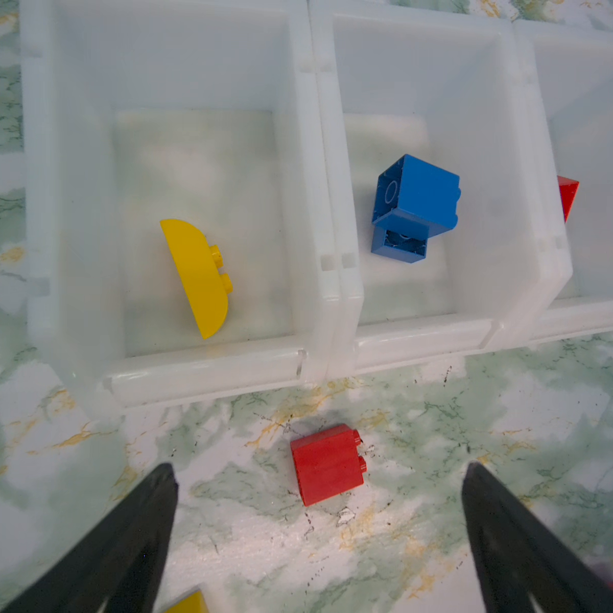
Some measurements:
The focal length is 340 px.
In this image, the depth of the containers @ (315, 159) is roughly 16.0 centimeters.
Between the small red brick @ (328, 464) and the containers @ (315, 159), the distance is 16.3 centimeters.
To fit around the small red brick @ (328, 464), the fingers should spread 4.0 centimeters.
